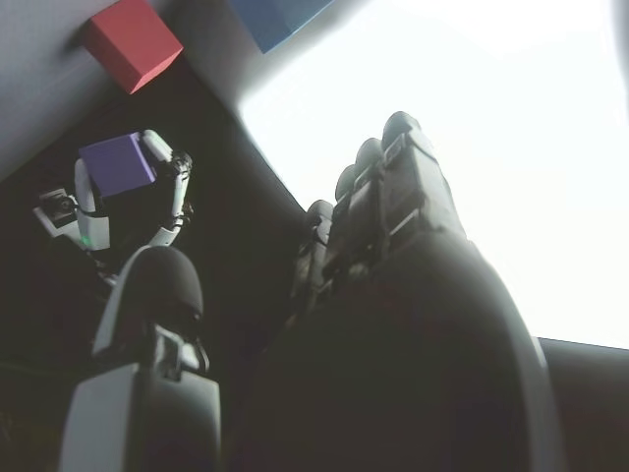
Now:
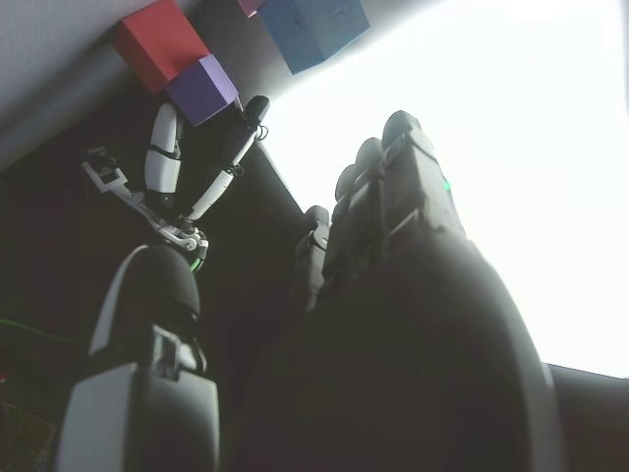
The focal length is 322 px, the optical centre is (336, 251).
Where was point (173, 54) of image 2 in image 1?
[145, 50]
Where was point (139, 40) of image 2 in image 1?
[109, 38]
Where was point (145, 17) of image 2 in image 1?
[114, 14]
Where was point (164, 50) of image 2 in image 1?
[136, 46]
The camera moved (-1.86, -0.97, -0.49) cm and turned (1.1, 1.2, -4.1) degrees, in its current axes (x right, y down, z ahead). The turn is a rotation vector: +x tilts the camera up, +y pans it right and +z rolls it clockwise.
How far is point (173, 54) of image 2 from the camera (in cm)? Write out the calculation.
Match in image 1: (145, 50)
Lens distortion: small
Corrected for the turn = (145, 50) rotated by (-1.1, -1.2, 4.1) degrees = (153, 43)
Shift in x = 153 - 173 = -20 px
Pixels from centre = 153 - 336 = -183 px
Depth = (focal length * move right - pixels from centre * move ahead) / shift = (322 * (-1.86) - (-183) * (-0.49)) / (-20) = (-598.92 - 89.67) / (-20) = -688.59 / (-20) = 34.4 cm
